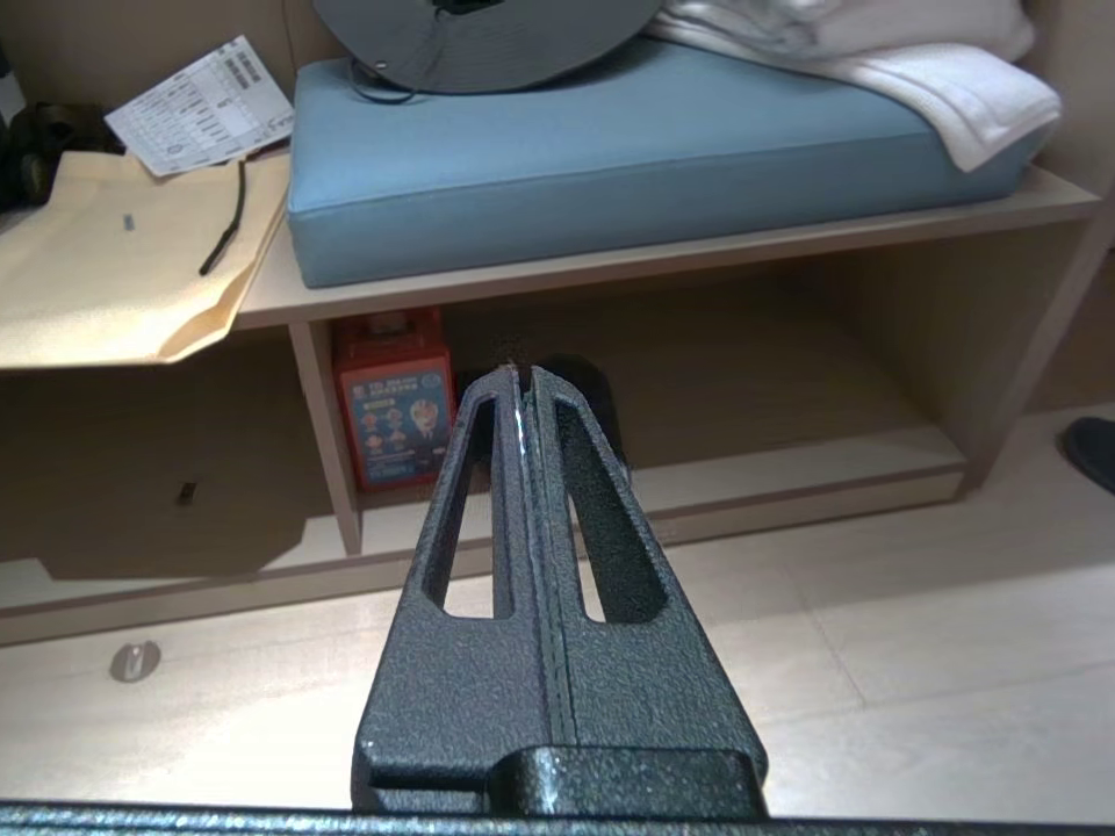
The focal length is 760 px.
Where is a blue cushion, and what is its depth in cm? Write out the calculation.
Pixel: (688, 143)
Endpoints: (291, 178), (892, 101)
Apparent span = √((892 − 291)² + (178 − 101)²) = 606 px
Actual span ≈ 57.2 cm
Depth = focal length × actual span / apparent span = 760 × 57.2 / 606 = 71.7 cm
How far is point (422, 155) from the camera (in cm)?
69.9
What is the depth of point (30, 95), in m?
1.002
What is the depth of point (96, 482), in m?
1.039
